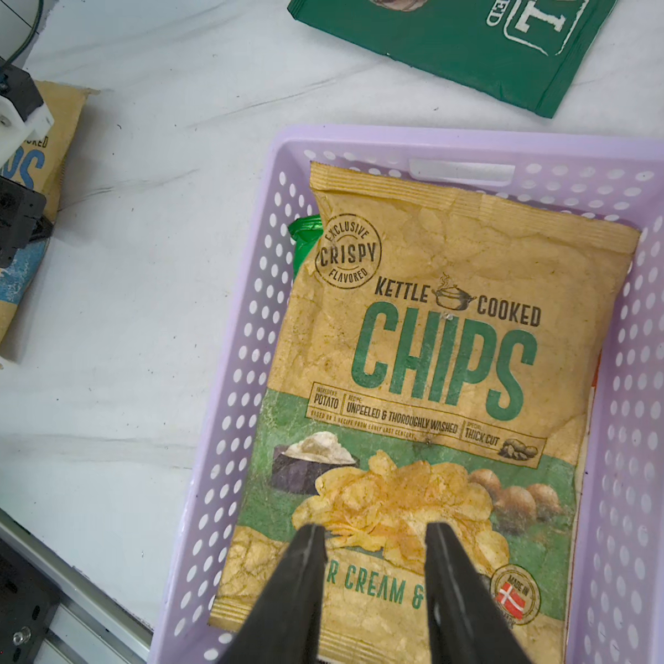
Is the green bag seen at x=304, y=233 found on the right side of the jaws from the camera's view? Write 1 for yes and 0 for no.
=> 0
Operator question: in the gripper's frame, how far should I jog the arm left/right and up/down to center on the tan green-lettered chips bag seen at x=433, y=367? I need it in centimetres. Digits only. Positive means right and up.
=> (3.4, -3.2)
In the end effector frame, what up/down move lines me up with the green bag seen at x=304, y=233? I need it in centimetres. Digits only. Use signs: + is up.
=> 2.9
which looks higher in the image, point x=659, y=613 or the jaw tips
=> the jaw tips
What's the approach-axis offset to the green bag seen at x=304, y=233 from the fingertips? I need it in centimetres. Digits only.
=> 19.9
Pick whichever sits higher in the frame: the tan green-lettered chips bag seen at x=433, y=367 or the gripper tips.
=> the tan green-lettered chips bag seen at x=433, y=367
